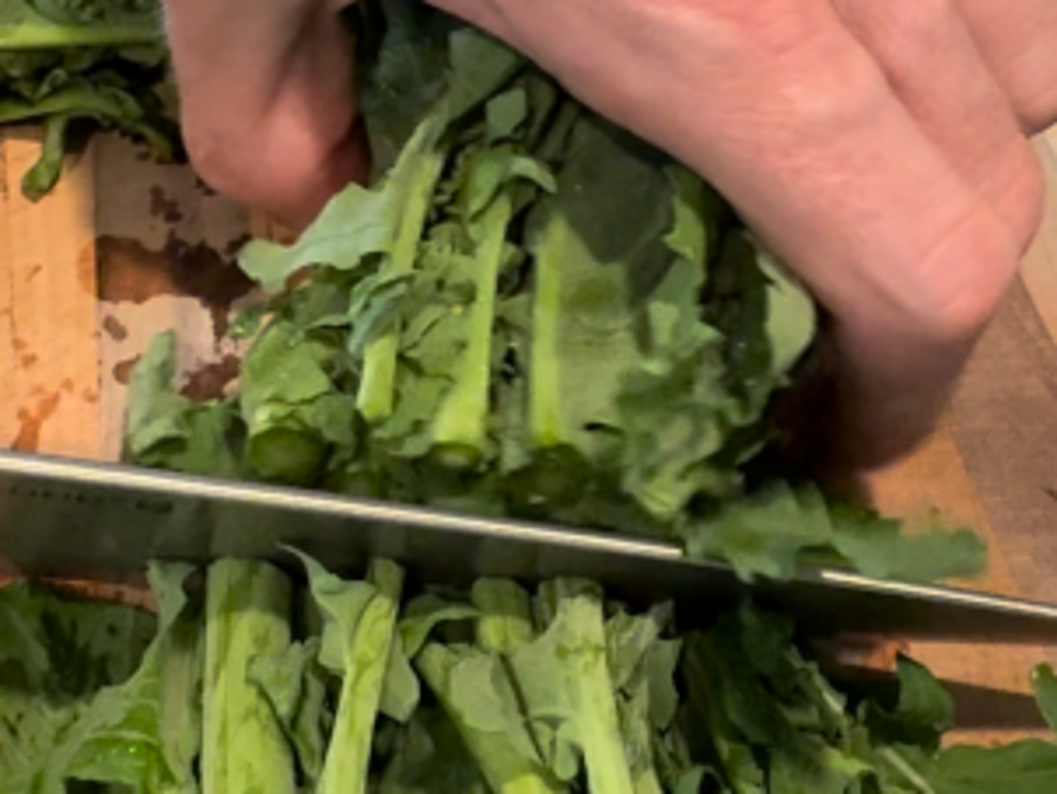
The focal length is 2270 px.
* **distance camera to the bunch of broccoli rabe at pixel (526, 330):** 36.7 centimeters
